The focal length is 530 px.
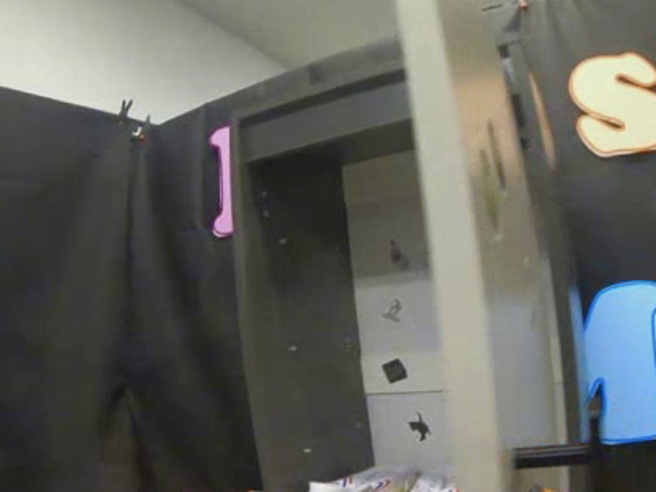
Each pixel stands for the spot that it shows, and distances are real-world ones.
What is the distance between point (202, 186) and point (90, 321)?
16.18 inches

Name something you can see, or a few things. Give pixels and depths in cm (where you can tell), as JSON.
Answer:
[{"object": "cabinet", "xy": [301, 333], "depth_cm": 68.1}, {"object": "open door", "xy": [471, 333]}]

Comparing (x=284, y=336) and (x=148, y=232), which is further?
(x=148, y=232)

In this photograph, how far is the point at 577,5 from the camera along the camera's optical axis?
737mm

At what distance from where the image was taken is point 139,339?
1.113 m

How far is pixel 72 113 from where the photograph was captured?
3.717 feet

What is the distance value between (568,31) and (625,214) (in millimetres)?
361

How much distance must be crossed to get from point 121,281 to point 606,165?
1.019 m

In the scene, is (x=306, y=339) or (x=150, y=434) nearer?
(x=306, y=339)

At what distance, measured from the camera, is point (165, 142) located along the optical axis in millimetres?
1204

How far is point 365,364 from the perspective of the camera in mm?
809

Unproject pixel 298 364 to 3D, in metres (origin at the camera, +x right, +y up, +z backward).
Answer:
(-0.040, -0.170, -0.662)

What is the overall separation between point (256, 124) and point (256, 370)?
1.143 ft

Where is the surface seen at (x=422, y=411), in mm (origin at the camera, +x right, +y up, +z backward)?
(137, -283, -752)

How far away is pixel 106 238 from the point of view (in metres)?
1.154

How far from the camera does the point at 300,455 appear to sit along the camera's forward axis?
2.014 feet

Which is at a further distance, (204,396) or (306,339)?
(204,396)

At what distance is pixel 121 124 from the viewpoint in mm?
1258
